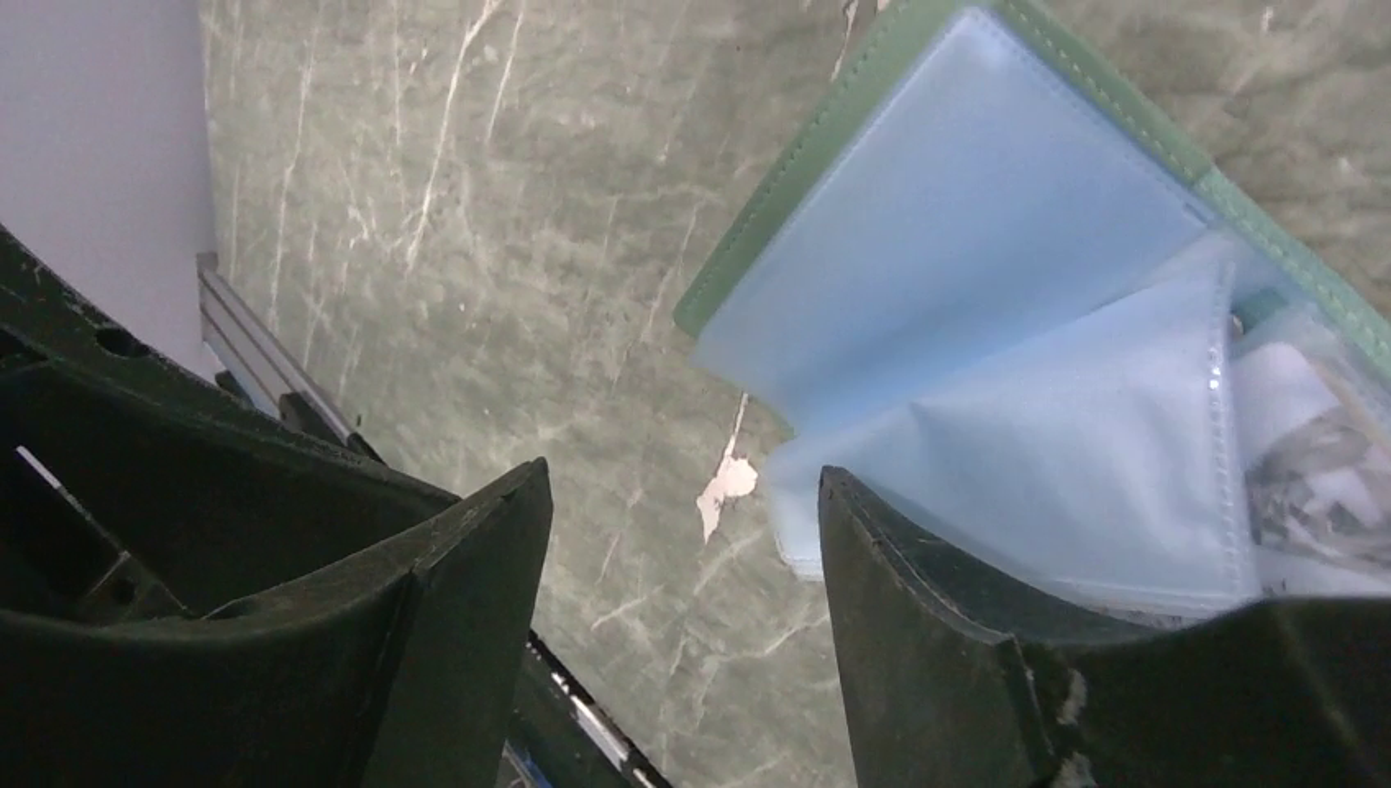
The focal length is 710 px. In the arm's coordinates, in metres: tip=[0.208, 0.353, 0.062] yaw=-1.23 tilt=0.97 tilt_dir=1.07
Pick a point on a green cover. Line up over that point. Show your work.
Green cover: pixel (1050, 36)
Where the gripper would land: (801, 441)
Error right in the picture ≈ 0.050 m
Error up in the picture ≈ 0.085 m
Picture right, in the arm's axes = (cos(yaw), sin(yaw)) = (cos(-1.23), sin(-1.23)) = (0.334, -0.942)
Picture up, in the arm's axes = (-sin(yaw), cos(yaw)) = (0.942, 0.334)
Move = error right × picture right + error up × picture up = 0.050 × (0.334, -0.942) + 0.085 × (0.942, 0.334) = (0.097, -0.019) m
Goal = tip + move = (0.208, 0.353) + (0.097, -0.019) = (0.305, 0.334) m
Distance to move = √(0.097² + (-0.019)²) = 0.099 m
Already lined up (within 0.02 m)? 0.099 ≥ 0.02, so no
